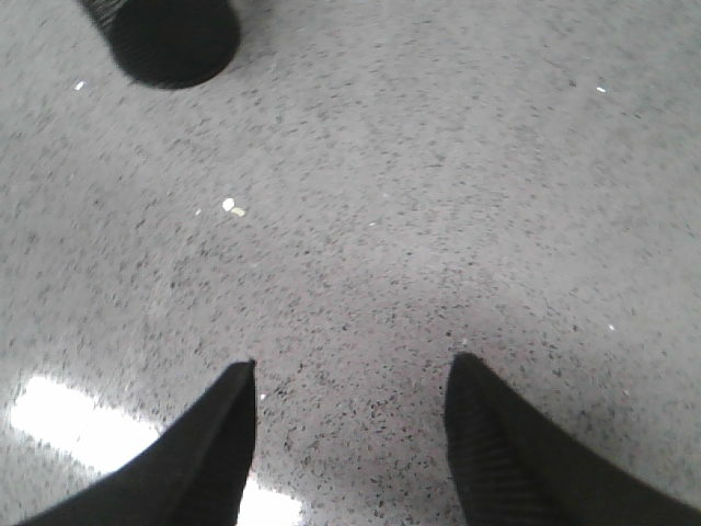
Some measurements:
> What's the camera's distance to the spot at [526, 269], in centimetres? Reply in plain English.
The spot at [526, 269] sits 30.0cm from the camera.
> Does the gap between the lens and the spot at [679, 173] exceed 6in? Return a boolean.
True
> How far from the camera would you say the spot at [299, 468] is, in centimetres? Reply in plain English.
The depth of the spot at [299, 468] is 26.8cm.
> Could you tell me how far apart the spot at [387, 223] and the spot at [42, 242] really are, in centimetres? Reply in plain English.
The estimated distance from the spot at [42, 242] to the spot at [387, 223] is 19.4cm.
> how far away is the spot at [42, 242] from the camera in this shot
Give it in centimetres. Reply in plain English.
From where the picture was taken, the spot at [42, 242] is about 30.2cm away.
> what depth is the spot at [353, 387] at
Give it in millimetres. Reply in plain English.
The camera is separated from the spot at [353, 387] by 280mm.
